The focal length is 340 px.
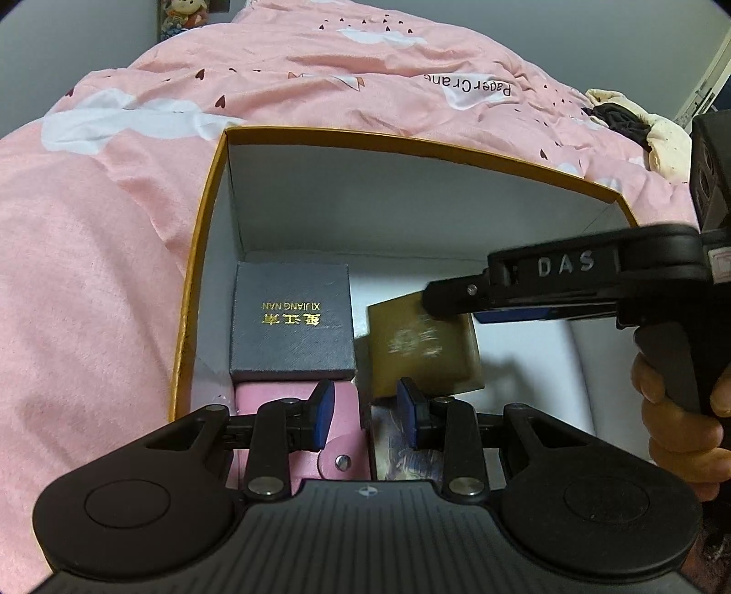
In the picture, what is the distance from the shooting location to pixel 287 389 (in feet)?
0.632

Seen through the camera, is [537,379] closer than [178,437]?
No

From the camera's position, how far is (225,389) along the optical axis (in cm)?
16.4

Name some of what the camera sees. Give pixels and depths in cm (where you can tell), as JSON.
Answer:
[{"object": "gold box", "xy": [425, 352], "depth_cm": 18.1}, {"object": "picture-printed box", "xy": [402, 457], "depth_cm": 18.9}, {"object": "pink case", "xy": [273, 394]}, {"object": "pink duvet", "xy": [92, 274], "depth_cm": 11.3}, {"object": "dark grey gift box", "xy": [290, 325], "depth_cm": 19.9}]

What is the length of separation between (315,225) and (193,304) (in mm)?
129

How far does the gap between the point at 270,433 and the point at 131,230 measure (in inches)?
5.57

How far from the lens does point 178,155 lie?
200 mm

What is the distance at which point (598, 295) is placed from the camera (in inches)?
4.10

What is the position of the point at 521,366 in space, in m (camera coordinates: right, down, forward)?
(0.126, 0.050, 0.257)

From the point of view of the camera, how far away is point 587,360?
264 millimetres

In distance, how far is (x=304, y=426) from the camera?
98 millimetres

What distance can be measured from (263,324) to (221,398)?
2.17 inches

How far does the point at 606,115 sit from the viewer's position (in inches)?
26.64

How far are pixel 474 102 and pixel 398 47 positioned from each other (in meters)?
0.173

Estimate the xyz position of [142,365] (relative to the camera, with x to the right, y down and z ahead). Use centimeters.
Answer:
(-9.3, 2.4, 11.7)

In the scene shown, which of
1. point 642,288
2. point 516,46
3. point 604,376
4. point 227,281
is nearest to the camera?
point 642,288

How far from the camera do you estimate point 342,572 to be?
40mm

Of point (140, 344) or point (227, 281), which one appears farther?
point (227, 281)
